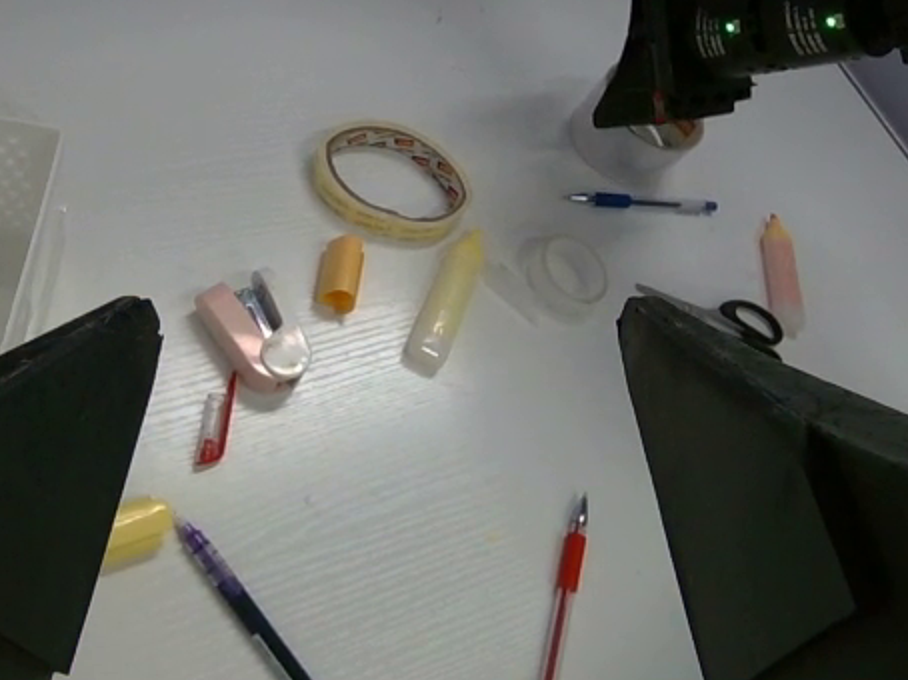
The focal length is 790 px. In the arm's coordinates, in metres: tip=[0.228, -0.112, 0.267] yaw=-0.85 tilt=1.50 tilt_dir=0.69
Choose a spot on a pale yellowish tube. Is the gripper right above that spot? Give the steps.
Pale yellowish tube: pixel (445, 305)
Going straight down, the gripper lands at: (208, 569)
Gap right in the picture ≈ 0.116 m
Gap up in the picture ≈ 0.151 m
Picture right, in the arm's axes = (cos(yaw), sin(yaw)) = (cos(-0.85), sin(-0.85)) = (0.660, -0.751)
Picture up, in the arm's axes = (-sin(yaw), cos(yaw)) = (0.751, 0.660)
Move = gap right × picture right + gap up × picture up = 0.116 × (0.660, -0.751) + 0.151 × (0.751, 0.660) = (0.190, 0.013) m
Goal = tip + move = (0.228, -0.112) + (0.190, 0.013) = (0.418, -0.099) m
Length of the move = √(0.190² + 0.013²) = 0.190 m
Lined up (within 0.02 m)? 0.190 ≥ 0.02, so no
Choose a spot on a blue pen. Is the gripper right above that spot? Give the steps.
Blue pen: pixel (601, 199)
Going straight down, the gripper lands at: (208, 569)
Gap right in the picture ≈ 0.240 m
Gap up in the picture ≈ 0.262 m
Picture right, in the arm's axes = (cos(yaw), sin(yaw)) = (cos(-0.85), sin(-0.85)) = (0.660, -0.751)
Picture up, in the arm's axes = (-sin(yaw), cos(yaw)) = (0.751, 0.660)
Move = gap right × picture right + gap up × picture up = 0.240 × (0.660, -0.751) + 0.262 × (0.751, 0.660) = (0.355, -0.007) m
Goal = tip + move = (0.228, -0.112) + (0.355, -0.007) = (0.583, -0.119) m
Length of the move = √(0.355² + (-0.007)²) = 0.355 m
Lined up (within 0.02 m)? 0.355 ≥ 0.02, so no
